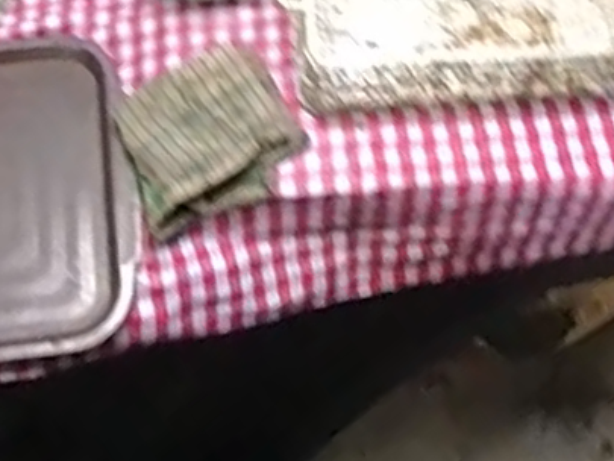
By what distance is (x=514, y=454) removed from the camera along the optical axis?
4.635ft

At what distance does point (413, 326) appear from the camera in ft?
4.004

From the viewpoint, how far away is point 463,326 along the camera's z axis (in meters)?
1.210

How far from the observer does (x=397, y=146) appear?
0.808m

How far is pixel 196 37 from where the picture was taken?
2.683 ft

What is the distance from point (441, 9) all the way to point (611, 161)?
20.8cm

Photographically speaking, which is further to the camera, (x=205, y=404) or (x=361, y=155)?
(x=205, y=404)

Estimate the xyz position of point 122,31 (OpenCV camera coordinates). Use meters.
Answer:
(-0.176, -0.190, 0.834)

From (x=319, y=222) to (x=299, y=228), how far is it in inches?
0.80

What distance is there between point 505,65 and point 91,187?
0.376 meters

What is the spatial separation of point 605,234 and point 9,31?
23.53 inches

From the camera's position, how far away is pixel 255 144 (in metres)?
0.765

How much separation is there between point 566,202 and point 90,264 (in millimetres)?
427

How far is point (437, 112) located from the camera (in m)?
0.823

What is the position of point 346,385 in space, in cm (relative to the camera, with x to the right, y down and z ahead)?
(5.1, 20.5, 126.6)

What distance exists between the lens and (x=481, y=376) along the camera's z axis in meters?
1.518

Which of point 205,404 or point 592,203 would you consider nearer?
point 592,203

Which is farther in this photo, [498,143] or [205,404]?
[205,404]

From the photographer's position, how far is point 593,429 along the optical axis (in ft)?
4.901

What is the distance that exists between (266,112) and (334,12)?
140 mm

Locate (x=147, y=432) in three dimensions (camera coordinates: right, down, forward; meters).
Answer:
(-0.216, 0.269, 1.252)
